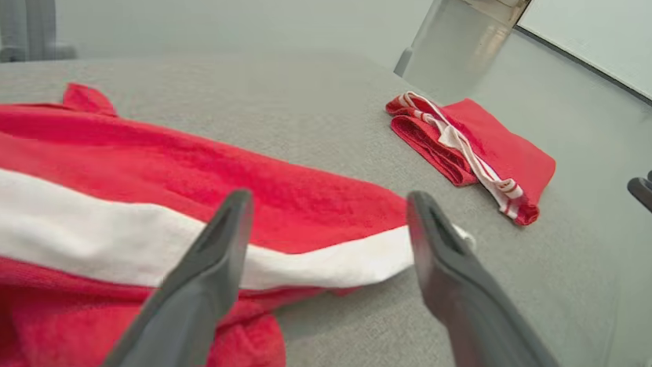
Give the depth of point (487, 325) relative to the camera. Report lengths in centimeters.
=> 6.7 cm.
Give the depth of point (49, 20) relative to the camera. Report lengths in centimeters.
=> 53.6 cm.
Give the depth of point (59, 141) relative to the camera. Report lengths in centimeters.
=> 16.3 cm.
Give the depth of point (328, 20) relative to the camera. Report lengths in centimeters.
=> 91.1 cm.
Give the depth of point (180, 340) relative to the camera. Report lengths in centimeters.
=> 6.7 cm.
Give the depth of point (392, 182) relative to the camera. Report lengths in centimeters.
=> 34.3 cm.
